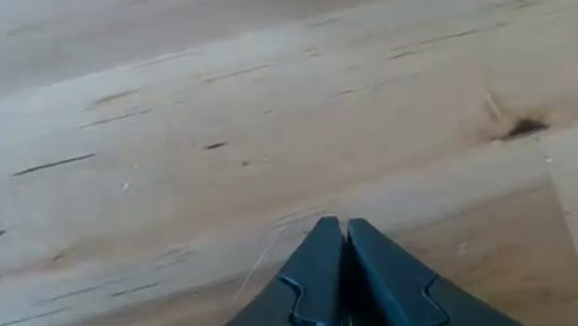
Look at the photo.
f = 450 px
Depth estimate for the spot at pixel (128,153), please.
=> 0.104 meters from the camera.
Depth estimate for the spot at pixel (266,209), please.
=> 0.103 meters from the camera.
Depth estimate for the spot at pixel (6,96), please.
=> 0.106 meters from the camera.
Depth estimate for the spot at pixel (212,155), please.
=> 0.104 meters from the camera.
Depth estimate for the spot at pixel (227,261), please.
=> 0.102 meters from the camera.
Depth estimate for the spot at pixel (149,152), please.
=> 0.104 meters from the camera.
